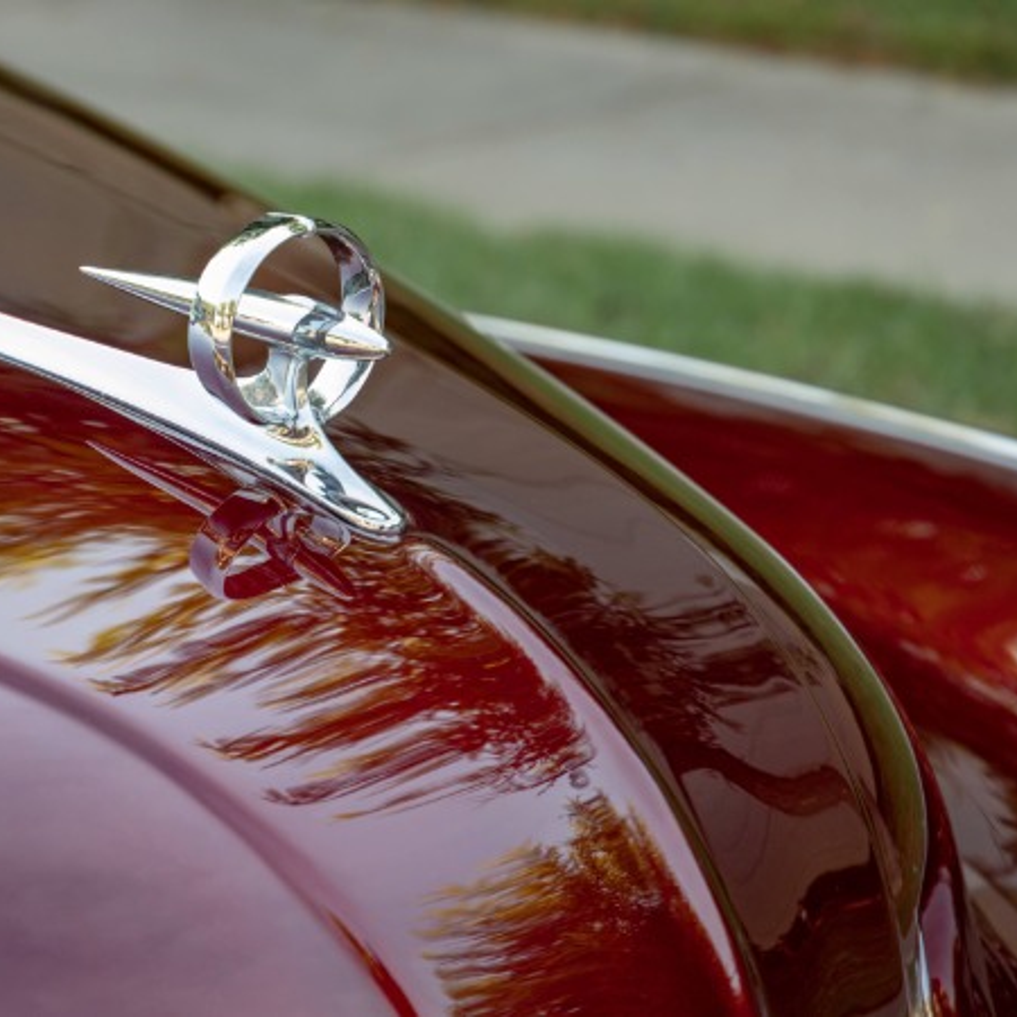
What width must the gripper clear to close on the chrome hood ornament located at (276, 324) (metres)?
0.09 metres.
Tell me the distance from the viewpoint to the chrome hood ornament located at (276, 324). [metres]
1.53 metres.
